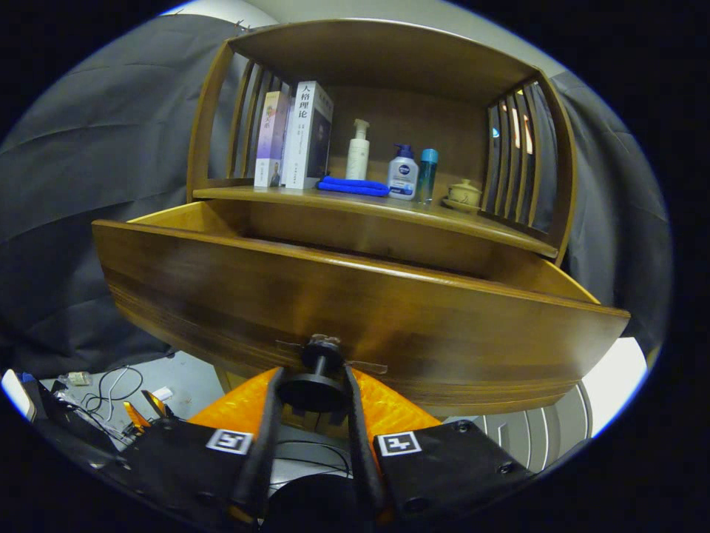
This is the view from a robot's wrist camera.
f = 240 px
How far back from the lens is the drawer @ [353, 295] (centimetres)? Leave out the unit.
12.0

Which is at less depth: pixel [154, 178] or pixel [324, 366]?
pixel [324, 366]

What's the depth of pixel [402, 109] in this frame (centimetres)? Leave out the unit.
47.7

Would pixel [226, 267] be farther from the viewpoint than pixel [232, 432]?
yes

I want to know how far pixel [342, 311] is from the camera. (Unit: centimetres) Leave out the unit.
12.5

